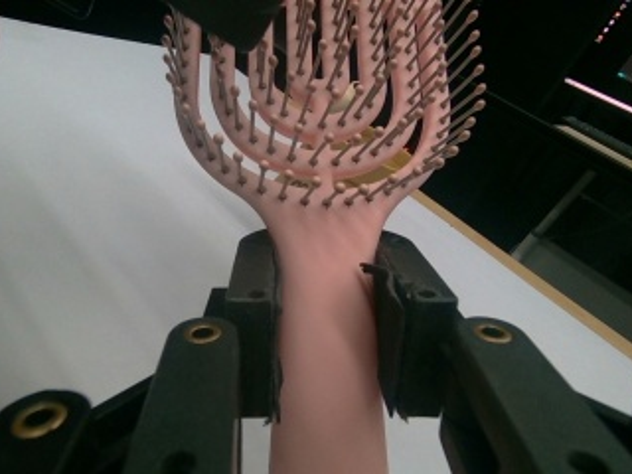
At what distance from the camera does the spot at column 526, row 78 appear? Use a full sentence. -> In camera coordinates, the spot at column 526, row 78 has a depth of 147.2 centimeters.
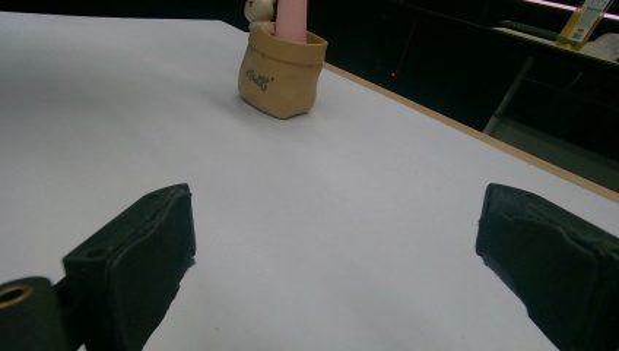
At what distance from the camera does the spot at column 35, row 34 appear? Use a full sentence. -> In camera coordinates, the spot at column 35, row 34 has a depth of 37.6 centimeters.
